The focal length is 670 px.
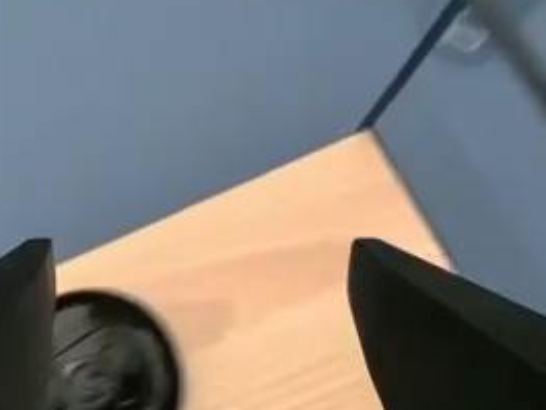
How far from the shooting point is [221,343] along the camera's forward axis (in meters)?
0.35

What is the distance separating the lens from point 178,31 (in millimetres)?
452

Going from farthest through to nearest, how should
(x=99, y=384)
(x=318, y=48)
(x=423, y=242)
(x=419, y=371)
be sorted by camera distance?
(x=318, y=48)
(x=423, y=242)
(x=99, y=384)
(x=419, y=371)

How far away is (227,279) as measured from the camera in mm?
365

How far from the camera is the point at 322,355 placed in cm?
36.0

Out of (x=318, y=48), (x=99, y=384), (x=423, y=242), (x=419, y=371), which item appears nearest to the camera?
(x=419, y=371)

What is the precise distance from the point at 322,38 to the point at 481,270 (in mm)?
181

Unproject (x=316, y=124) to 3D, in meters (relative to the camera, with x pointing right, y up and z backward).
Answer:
(0.026, 0.053, -0.446)

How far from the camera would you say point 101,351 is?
196mm

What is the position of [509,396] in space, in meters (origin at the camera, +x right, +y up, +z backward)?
(0.023, -0.019, -0.075)

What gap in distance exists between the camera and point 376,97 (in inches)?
18.20

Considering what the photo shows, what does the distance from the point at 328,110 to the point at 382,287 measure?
36.1cm

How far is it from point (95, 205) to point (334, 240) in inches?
5.62

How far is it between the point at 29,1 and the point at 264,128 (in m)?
0.19

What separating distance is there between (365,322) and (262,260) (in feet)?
0.88

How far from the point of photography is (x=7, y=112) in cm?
41.0

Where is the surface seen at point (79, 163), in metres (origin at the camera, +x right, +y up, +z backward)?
(-0.122, 0.025, -0.407)

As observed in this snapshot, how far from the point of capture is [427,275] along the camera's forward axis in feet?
0.31

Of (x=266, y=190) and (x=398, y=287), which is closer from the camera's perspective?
(x=398, y=287)

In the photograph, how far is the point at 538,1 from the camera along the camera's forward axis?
0.39 meters

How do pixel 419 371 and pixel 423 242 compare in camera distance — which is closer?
pixel 419 371

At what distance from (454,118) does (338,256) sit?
0.482ft
